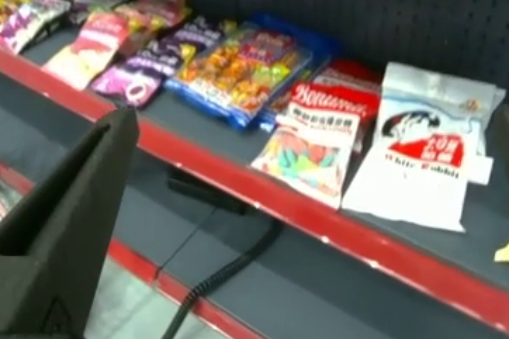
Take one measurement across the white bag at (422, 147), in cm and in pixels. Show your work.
Actual size: about 14.1 cm
Edge pixels: (375, 137), (493, 163)
Size in pixels = sqrt((493 - 375)^2 + (163 - 137)^2) = 121 px
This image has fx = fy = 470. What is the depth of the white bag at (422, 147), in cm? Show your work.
Distance = focal length * actual size / size in pixels = 470 * 14.1 / 121 = 54.8 cm
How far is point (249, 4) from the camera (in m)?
0.832
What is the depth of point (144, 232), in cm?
101.7
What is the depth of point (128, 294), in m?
1.032
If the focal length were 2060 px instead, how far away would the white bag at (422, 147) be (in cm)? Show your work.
Distance = focal length * actual size / size in pixels = 2060 * 14.1 / 121 = 240.0 cm
